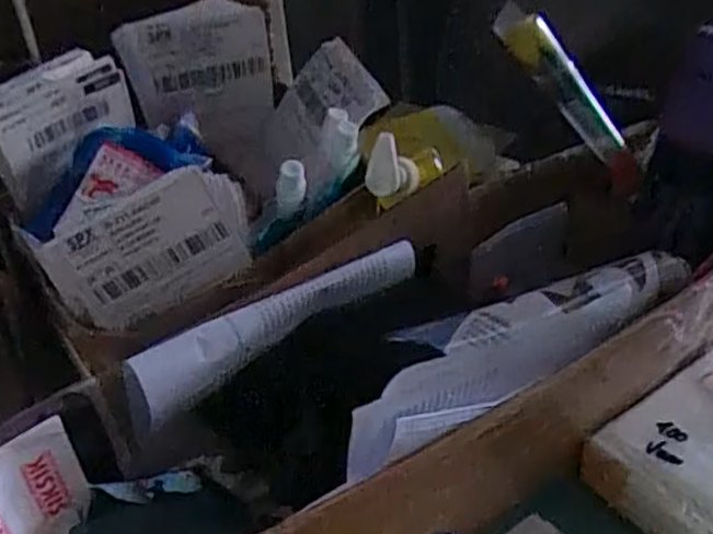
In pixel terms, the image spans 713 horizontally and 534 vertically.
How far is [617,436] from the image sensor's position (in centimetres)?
53.3

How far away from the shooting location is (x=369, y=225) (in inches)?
20.98

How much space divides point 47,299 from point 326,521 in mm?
242

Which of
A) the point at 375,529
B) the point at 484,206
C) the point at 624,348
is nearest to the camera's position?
the point at 375,529

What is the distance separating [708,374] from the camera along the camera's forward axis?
56.8 centimetres

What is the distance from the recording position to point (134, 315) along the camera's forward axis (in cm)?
48.1

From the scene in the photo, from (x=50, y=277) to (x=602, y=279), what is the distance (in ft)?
1.186

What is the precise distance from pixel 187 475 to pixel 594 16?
0.722 metres

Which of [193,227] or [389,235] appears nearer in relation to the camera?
[193,227]

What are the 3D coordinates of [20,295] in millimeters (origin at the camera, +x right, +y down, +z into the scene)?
(-235, 20, 517)

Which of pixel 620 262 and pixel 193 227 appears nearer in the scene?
pixel 193 227

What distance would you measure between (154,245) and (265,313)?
0.272 ft

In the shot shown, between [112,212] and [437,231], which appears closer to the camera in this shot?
[112,212]

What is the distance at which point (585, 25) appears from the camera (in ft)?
2.982

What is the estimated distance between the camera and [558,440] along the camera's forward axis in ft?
1.688

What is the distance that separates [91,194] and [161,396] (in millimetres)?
150

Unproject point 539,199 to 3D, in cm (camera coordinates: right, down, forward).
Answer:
(15.6, -5.8, 65.0)

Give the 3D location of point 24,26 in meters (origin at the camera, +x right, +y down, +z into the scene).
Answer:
(-0.247, -0.179, 0.550)

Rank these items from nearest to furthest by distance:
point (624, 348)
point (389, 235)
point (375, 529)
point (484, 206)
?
point (375, 529) → point (624, 348) → point (389, 235) → point (484, 206)

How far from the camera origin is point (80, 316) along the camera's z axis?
484mm

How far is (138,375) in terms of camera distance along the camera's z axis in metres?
0.444

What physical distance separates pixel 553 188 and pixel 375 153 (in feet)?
0.597

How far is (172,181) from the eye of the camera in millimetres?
460
